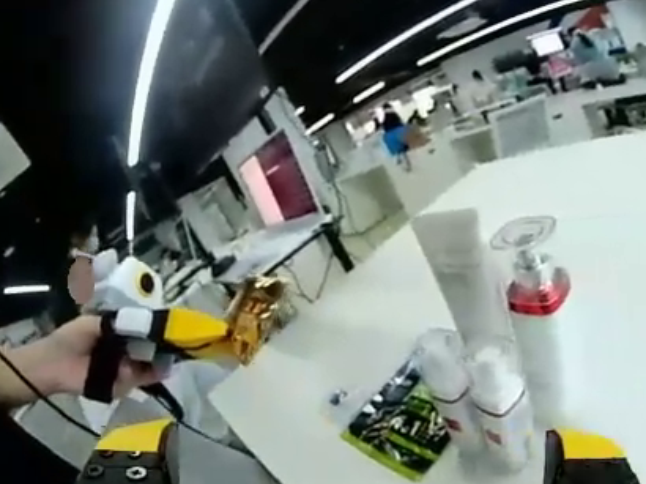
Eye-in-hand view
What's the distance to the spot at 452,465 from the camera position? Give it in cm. 20.9 centimetres or so.
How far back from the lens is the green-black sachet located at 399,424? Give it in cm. About 27.9 centimetres from the camera.
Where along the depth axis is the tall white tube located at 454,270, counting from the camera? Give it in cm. Somewhere near 21.0 centimetres.
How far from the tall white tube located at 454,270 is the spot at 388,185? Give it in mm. Roughly 3639 millimetres.
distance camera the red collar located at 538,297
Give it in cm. Depth: 16.4 centimetres.
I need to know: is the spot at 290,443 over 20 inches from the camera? no
